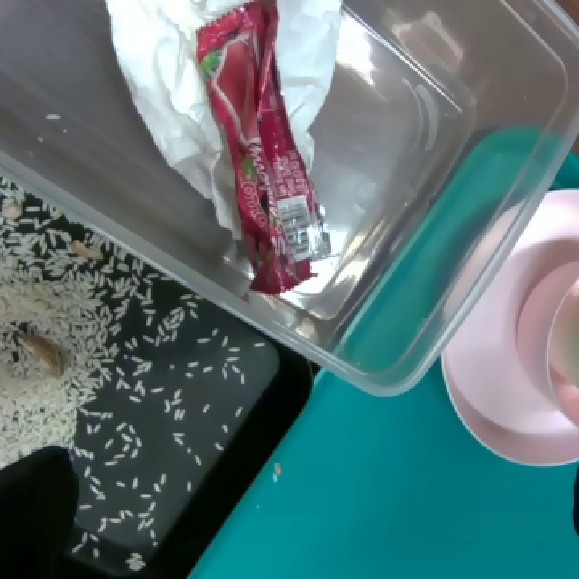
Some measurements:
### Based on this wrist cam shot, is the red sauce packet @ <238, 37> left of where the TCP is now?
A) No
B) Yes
B

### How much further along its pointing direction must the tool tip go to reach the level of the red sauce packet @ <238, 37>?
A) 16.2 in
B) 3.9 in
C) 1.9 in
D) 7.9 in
D

